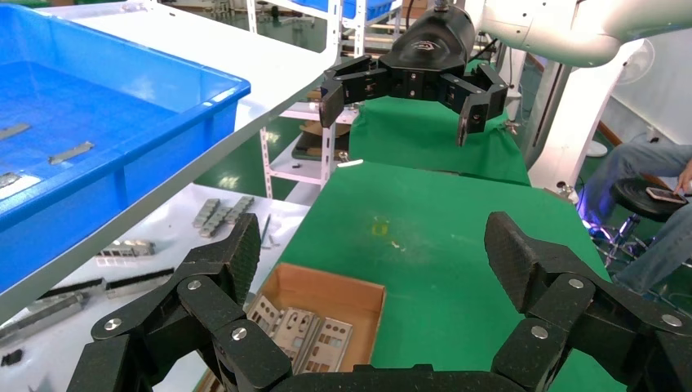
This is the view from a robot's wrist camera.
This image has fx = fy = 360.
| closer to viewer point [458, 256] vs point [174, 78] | Point [174, 78]. |
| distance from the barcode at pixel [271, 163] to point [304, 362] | No barcode in this image. |
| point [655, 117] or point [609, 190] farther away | Point [655, 117]. |
